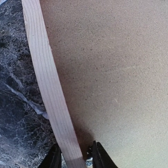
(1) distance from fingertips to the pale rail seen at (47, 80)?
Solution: I'd put it at 6.1 cm.
